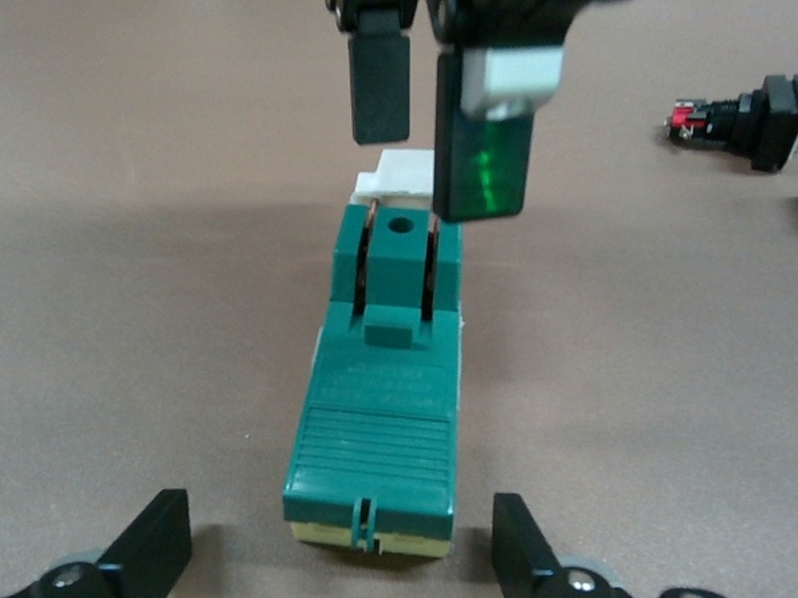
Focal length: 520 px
Q: Which one are the fingertips closer to: the white lever at (401,176) or the load switch at (377,388)?
A: the load switch
